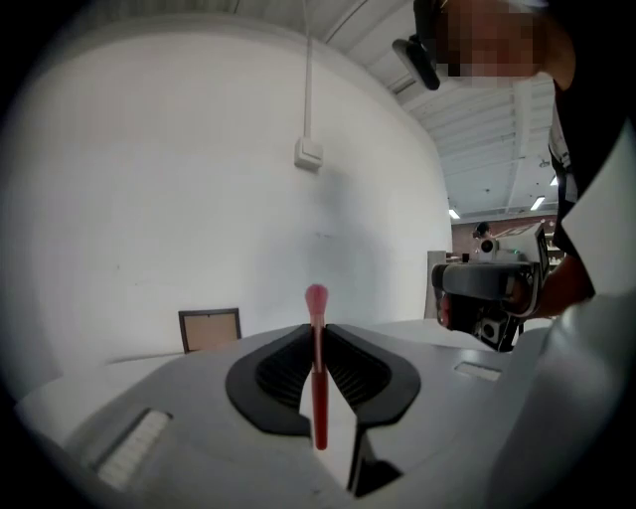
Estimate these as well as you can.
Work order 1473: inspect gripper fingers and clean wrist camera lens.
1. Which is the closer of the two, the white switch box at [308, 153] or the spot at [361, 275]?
white switch box at [308, 153]
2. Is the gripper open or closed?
Closed on an object.
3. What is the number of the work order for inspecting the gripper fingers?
The work order number is 1473.
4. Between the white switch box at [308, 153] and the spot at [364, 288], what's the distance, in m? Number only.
0.546
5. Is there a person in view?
Yes, at the right.
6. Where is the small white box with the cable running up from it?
The small white box is on the white wall.
